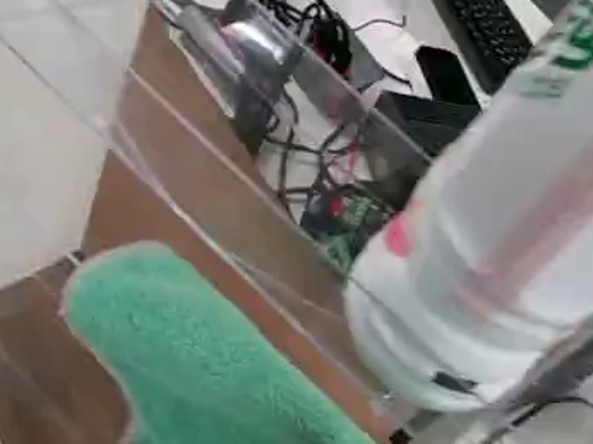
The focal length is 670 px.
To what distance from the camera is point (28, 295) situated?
39.3cm

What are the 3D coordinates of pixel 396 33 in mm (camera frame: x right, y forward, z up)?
(120, 786, 222)

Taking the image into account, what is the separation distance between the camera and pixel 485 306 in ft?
0.55

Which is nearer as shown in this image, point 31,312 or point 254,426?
point 254,426

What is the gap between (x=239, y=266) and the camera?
0.21m

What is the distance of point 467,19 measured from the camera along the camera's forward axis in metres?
0.84

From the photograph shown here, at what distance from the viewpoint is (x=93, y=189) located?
1.253 feet

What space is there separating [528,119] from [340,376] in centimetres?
30.7

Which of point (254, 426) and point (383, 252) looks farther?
point (383, 252)

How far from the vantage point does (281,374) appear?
0.16 metres

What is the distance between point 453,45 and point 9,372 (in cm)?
65.4

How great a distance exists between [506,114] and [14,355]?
0.31 meters

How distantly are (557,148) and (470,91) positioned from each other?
23.34 inches

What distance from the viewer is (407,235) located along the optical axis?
18.6 cm

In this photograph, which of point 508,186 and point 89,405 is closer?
point 508,186

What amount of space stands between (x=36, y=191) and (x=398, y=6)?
2.006ft

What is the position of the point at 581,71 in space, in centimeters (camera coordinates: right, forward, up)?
(6.1, 13.6, 3.2)

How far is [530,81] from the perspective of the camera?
147 millimetres

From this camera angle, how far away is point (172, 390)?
165mm

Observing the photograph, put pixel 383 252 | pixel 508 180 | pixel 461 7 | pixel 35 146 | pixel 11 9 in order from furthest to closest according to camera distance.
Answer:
pixel 461 7 > pixel 35 146 > pixel 11 9 > pixel 383 252 > pixel 508 180

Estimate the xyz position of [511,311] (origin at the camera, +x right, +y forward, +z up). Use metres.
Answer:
(0.055, 0.164, -0.023)

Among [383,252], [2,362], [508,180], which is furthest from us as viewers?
[2,362]
